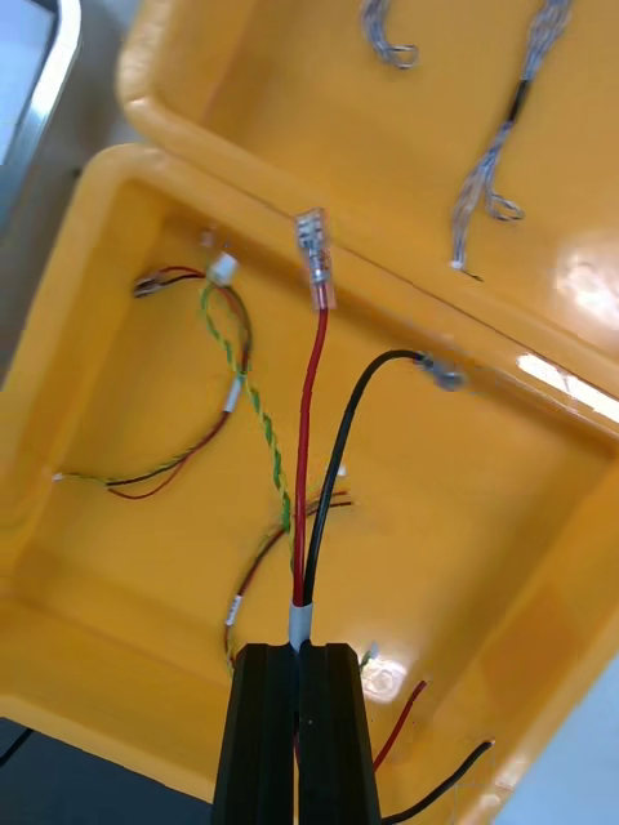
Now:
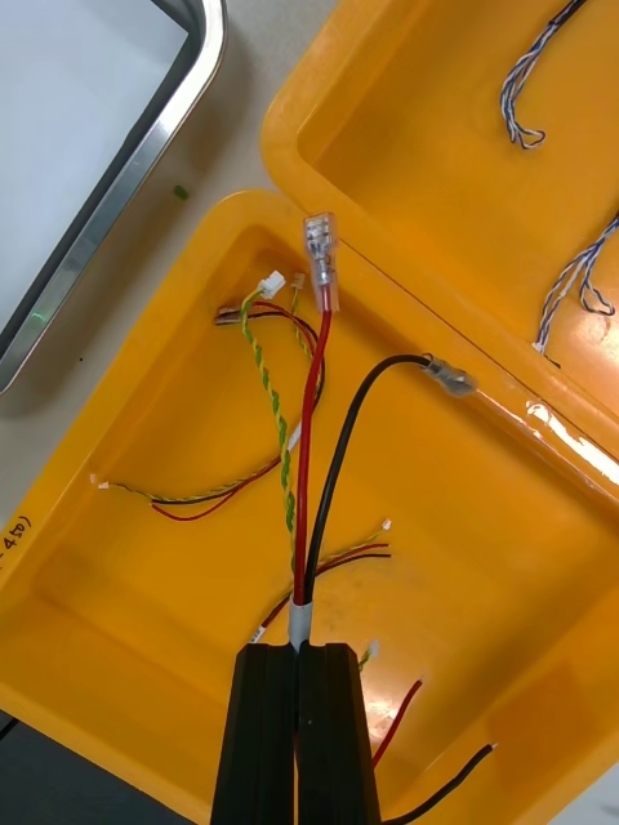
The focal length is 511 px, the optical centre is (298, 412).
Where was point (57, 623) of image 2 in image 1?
[36, 621]
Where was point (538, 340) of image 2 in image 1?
[456, 259]
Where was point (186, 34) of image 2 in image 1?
[51, 14]
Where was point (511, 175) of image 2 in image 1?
[393, 97]
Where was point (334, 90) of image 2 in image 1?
[180, 31]
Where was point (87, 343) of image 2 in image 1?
[16, 338]
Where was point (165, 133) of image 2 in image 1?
[40, 112]
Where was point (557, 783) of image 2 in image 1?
[550, 701]
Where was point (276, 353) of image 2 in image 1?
[198, 316]
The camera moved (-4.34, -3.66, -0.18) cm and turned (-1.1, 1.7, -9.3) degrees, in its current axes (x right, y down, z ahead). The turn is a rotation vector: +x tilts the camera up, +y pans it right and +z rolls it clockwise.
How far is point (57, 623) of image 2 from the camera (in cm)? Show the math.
In image 1: (36, 621)
Lens distortion: small
Without the rotation = (36, 621) rotated by (1.1, -1.7, 9.3) degrees = (-12, 566)
Shift in x = -12 - 57 = -69 px
Pixels from centre = -12 - 298 = -310 px
Depth = (focal length * move right - pixels from centre * move ahead) / shift = (511 * (-4.34) - (-310) * (-0.18)) / (-69) = (-2217.74 - 55.8) / (-69) = -2273.54 / (-69) = 32.9 cm
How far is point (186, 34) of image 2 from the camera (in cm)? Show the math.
In image 1: (51, 14)
Lens distortion: too large to triangulate
Depth ~ 25.0 cm
